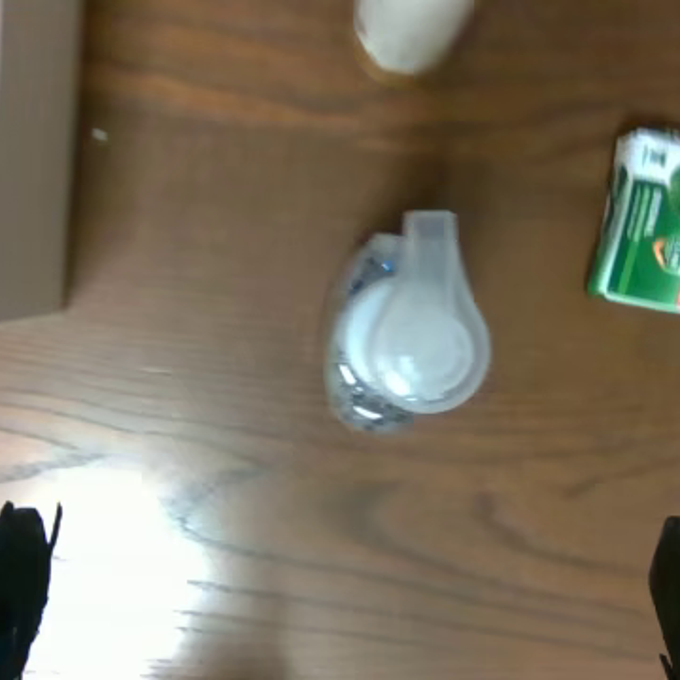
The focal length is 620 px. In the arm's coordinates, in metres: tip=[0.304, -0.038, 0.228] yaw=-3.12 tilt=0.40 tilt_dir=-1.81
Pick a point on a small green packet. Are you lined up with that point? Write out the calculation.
Small green packet: pixel (669, 170)
Where the gripper would land: (300, 380)
Offset right in the picture ≈ 0.186 m
Offset up in the picture ≈ 0.112 m
Picture right, in the arm's axes = (cos(yaw), sin(yaw)) = (cos(-3.12), sin(-3.12)) = (-1.000, -0.022)
Picture up, in the arm's axes = (-sin(yaw), cos(yaw)) = (0.022, -1.000)
Move = offset right × picture right + offset up × picture up = 0.186 × (-1.000, -0.022) + 0.112 × (0.022, -1.000) = (-0.184, -0.116) m
Goal = tip + move = (0.304, -0.038) + (-0.184, -0.116) = (0.120, -0.154) m
Distance to move = √((-0.184)² + (-0.116)²) = 0.218 m
Lined up (within 0.02 m)? 0.218 ≥ 0.02, so no
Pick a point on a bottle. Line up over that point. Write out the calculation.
Bottle: pixel (401, 34)
Where the gripper would land: (300, 380)
Offset right in the picture ≈ 0.039 m
Offset up in the picture ≈ 0.155 m
Picture right, in the arm's axes = (cos(yaw), sin(yaw)) = (cos(-3.12), sin(-3.12)) = (-1.000, -0.022)
Picture up, in the arm's axes = (-sin(yaw), cos(yaw)) = (0.022, -1.000)
Move = offset right × picture right + offset up × picture up = 0.039 × (-1.000, -0.022) + 0.155 × (0.022, -1.000) = (-0.036, -0.156) m
Goal = tip + move = (0.304, -0.038) + (-0.036, -0.156) = (0.268, -0.194) m
Distance to move = √((-0.036)² + (-0.156)²) = 0.160 m
Lined up before moving (within 0.02 m)? 0.160 ≥ 0.02, so no
